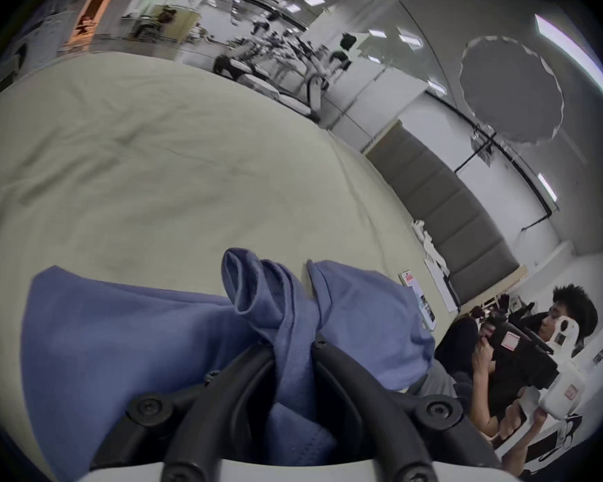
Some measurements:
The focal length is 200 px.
range to point <378, 262> ... 36.0 cm
estimated 3D distance, point <304, 394> to point <204, 313> ... 7.7 cm
estimated depth of point <277, 99> ... 125.0 cm
estimated depth of point <304, 394> ... 7.3 cm
range to point <400, 377> ... 14.6 cm
point <204, 313> camera range ... 10.9 cm
point <329, 313> z distance from camera ... 16.1 cm
